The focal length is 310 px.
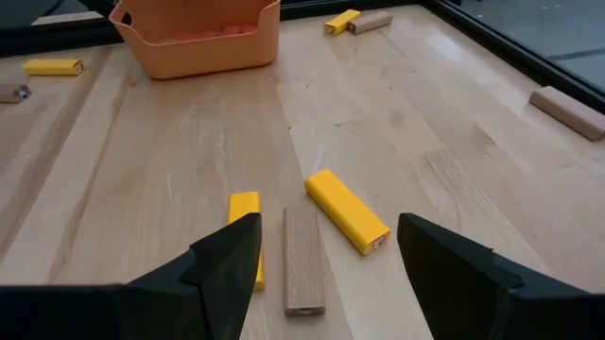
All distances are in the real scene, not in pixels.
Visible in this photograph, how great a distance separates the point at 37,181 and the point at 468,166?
0.392 meters

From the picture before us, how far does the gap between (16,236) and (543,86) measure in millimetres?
533

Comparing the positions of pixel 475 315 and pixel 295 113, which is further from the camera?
pixel 295 113

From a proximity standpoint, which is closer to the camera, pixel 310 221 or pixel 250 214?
pixel 250 214

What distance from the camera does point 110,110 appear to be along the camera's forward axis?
35.9cm

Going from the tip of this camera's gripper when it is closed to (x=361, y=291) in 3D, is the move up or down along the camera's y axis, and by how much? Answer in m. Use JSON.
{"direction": "down", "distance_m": 0.058}

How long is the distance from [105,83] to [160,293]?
1.497 feet

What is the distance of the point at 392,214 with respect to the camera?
23.6 centimetres

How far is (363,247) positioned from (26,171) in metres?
0.323

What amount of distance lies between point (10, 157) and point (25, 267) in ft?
0.510

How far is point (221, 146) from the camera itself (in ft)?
0.992

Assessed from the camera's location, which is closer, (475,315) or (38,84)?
(475,315)

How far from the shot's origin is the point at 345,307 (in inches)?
7.45

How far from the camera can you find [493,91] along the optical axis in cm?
34.6

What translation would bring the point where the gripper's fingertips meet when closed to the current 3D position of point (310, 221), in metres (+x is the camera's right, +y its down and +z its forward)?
(-0.006, 0.017, 0.112)

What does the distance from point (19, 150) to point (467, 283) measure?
0.417 meters

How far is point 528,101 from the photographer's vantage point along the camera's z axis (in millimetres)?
328

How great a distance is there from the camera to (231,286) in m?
0.073

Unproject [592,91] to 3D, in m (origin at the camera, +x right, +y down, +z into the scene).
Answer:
(0.289, -0.082, 0.305)

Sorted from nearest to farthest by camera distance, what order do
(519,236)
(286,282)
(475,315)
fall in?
(475,315), (286,282), (519,236)

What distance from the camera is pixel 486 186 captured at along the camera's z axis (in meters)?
0.250

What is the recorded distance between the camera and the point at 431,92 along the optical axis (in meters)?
0.351

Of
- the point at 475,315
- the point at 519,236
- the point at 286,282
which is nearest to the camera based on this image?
the point at 475,315

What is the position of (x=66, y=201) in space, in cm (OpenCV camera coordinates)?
(-20.5, 2.5, 26.2)

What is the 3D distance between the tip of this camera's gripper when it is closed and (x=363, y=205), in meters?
0.121

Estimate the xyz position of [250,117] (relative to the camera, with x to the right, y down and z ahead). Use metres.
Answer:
(-0.058, -0.060, 0.334)

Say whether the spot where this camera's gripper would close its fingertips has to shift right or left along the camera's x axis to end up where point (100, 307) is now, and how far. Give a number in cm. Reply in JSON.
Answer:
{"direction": "left", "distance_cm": 3.4}
